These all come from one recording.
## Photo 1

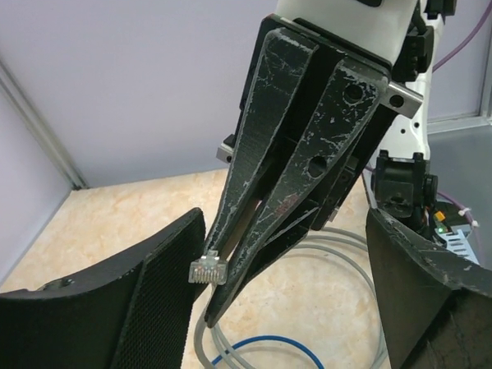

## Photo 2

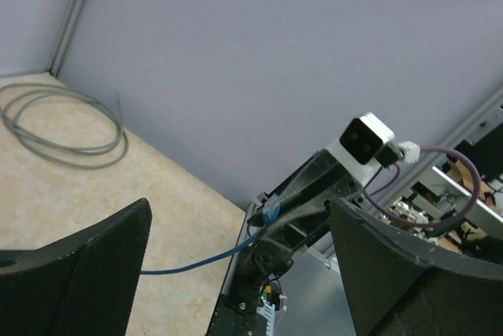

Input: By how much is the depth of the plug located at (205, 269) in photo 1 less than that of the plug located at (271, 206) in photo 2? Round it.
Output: 13 cm
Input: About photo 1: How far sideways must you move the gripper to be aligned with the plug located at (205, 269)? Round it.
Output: 3 cm to the left
